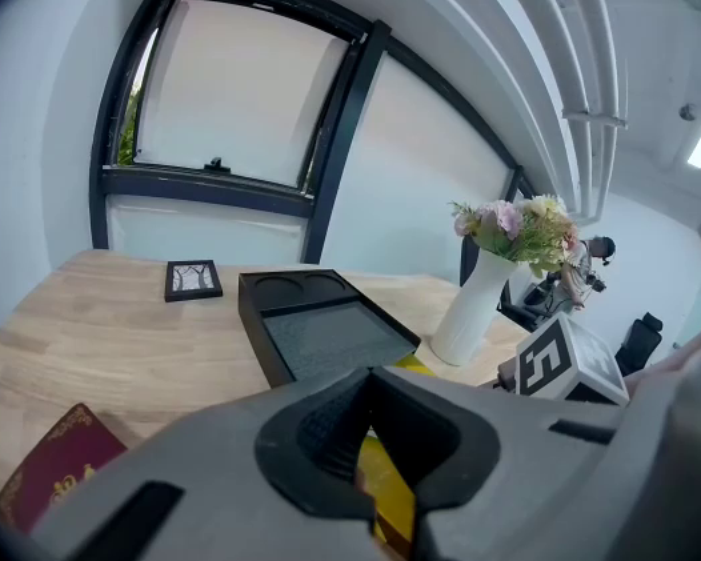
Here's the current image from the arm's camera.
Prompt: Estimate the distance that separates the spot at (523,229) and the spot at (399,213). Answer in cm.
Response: Straight line: 90.4 centimetres.

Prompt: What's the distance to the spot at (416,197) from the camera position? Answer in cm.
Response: It's 110.0 centimetres away.

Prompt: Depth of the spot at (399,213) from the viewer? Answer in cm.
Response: It's about 109.8 centimetres away.

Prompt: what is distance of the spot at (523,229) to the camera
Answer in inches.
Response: It's 9.8 inches away.

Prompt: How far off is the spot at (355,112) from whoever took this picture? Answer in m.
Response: Estimated at 0.666 metres.

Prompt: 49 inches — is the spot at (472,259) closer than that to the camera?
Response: Yes.

